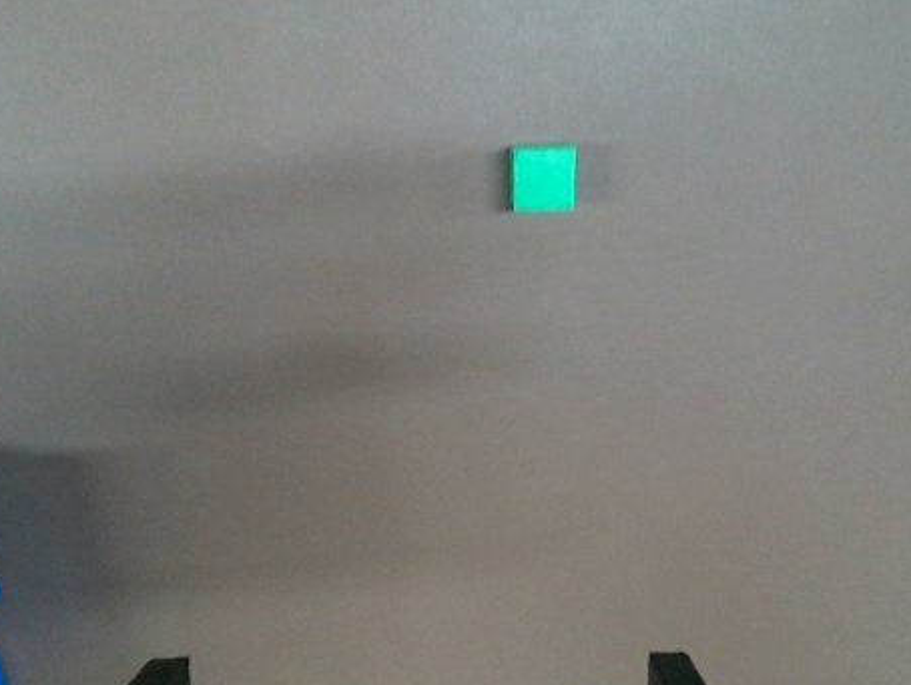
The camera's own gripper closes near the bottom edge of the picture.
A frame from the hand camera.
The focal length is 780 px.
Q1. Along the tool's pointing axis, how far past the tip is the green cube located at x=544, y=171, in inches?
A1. About 11.8 in

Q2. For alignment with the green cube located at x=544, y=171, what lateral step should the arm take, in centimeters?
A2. Right by 5.5 cm

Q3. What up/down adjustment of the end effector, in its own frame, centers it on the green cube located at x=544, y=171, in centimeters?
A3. Up by 14.9 cm

